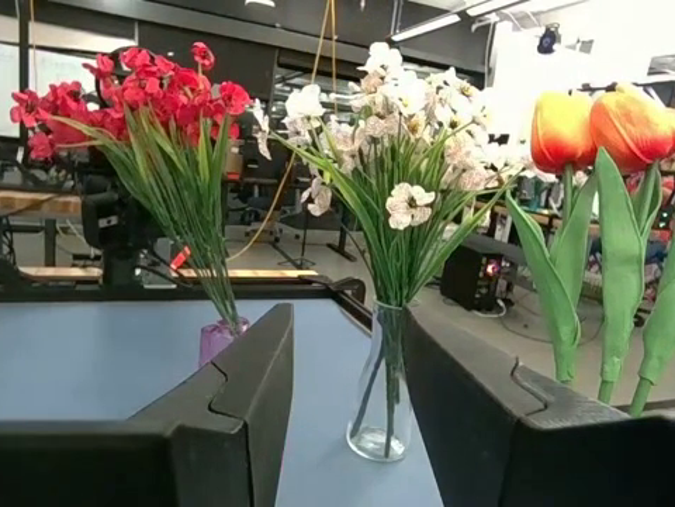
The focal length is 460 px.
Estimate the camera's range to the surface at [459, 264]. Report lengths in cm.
367.6
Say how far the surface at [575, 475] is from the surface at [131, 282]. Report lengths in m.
0.752
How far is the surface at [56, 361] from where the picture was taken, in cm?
49.7
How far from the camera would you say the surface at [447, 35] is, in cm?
473.8
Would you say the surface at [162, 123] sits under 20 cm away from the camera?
no
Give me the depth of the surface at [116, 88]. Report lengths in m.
0.386
